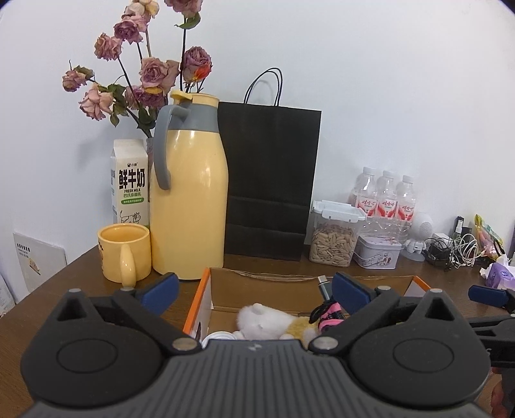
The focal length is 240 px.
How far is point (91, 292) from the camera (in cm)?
30.6
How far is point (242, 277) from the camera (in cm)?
31.5
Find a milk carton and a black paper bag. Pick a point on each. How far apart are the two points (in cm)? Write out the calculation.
Milk carton: pixel (129, 160), depth ≈ 43.2 cm
Black paper bag: pixel (270, 144), depth ≈ 48.3 cm
Difference across the image ≈ 28.9 cm
Depth difference = 48.3 − 43.2 = 5.1 cm
Distance = √(difference across the image² + depth difference²) = √(28.9² + 5.1²) = 29.3 cm
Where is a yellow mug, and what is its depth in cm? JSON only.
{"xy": [124, 244], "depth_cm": 33.1}
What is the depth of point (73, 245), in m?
0.685
